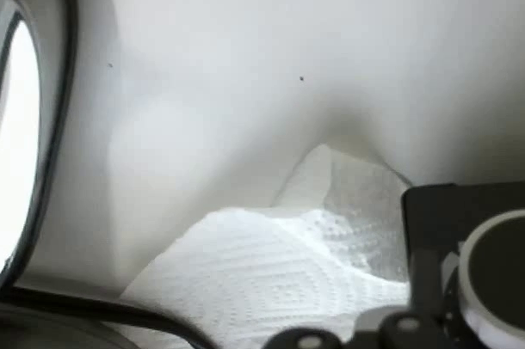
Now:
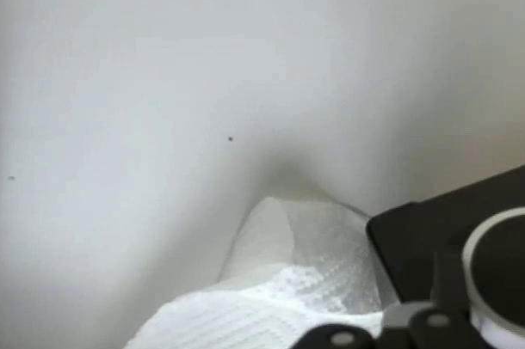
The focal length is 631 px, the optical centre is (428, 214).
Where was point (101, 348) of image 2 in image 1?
[155, 241]
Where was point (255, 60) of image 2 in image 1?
[336, 10]
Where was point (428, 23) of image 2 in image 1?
[509, 12]
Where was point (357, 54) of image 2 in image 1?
[433, 26]
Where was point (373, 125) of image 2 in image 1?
[437, 99]
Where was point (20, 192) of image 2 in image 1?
[114, 80]
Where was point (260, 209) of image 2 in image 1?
[315, 153]
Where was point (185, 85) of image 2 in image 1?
[269, 18]
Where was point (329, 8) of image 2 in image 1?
out of view
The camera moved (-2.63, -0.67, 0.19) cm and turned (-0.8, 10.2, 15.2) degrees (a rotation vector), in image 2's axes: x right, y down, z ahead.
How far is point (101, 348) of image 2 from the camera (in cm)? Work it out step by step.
Match in image 1: (155, 241)
Lens distortion: small
Corrected for the turn = (155, 241) rotated by (0.8, -10.2, -15.2) degrees = (29, 328)
Shift in x = 29 - 101 = -72 px
Pixels from centre = 29 - 428 = -399 px
Depth = (focal length * move right - pixels from centre * move ahead) / shift = (631 * (-2.63) - (-399) * 0.19) / (-72) = (-1659.53 - (-75.81)) / (-72) = -1583.72 / (-72) = 22.0 cm
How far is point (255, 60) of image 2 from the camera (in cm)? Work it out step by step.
Match in image 1: (336, 10)
Lens distortion: small
Corrected for the turn = (336, 10) rotated by (0.8, -10.2, -15.2) degrees = (162, 38)
Shift in x = 162 - 255 = -93 px
Pixels from centre = 162 - 428 = -266 px
Depth = (focal length * move right - pixels from centre * move ahead) / shift = (631 * (-2.63) - (-266) * 0.19) / (-93) = (-1659.53 - (-50.54)) / (-93) = -1608.99 / (-93) = 17.3 cm
